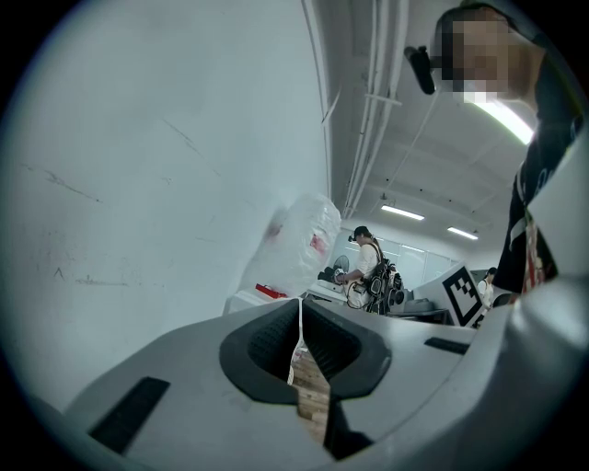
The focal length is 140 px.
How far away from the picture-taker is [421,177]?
8.224 feet

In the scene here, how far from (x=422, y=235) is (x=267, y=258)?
526.7 cm

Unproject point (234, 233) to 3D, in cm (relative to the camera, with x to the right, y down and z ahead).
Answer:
(-20.2, -0.5, 42.3)

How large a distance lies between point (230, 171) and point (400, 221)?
4965mm

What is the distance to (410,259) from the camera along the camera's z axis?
12.329ft

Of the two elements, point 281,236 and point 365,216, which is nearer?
point 281,236

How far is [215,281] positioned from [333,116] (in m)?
1.931

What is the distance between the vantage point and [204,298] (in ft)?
1.144

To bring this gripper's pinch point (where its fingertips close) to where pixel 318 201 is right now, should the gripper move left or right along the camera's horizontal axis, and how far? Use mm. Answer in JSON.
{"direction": "right", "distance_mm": 89}

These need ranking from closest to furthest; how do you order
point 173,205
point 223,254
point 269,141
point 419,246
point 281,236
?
1. point 173,205
2. point 223,254
3. point 269,141
4. point 281,236
5. point 419,246

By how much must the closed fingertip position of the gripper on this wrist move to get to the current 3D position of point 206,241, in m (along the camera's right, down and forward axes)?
(-0.244, -0.035, 0.215)

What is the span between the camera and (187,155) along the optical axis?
21.1 centimetres

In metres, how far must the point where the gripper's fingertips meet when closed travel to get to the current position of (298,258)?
0.415

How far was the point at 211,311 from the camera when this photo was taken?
0.380 metres

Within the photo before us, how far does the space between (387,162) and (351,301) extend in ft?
10.257

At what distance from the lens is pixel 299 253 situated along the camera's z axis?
1.731 ft

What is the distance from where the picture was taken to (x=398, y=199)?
3381mm

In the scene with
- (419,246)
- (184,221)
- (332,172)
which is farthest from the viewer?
(419,246)

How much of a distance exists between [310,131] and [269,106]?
1.682 ft

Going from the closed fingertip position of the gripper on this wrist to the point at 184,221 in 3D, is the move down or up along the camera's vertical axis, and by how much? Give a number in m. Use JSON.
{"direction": "up", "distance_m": 0.082}

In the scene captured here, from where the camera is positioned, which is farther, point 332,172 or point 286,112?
point 332,172

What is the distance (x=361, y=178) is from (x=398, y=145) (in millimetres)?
1144

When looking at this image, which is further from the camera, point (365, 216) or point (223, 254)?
point (365, 216)

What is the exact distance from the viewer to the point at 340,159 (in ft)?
7.795

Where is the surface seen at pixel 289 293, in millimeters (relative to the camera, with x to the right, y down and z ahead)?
(-31, 242, 539)

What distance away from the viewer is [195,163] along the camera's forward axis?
0.235m

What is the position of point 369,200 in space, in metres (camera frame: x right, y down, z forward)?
(2.144, -1.027, 3.791)
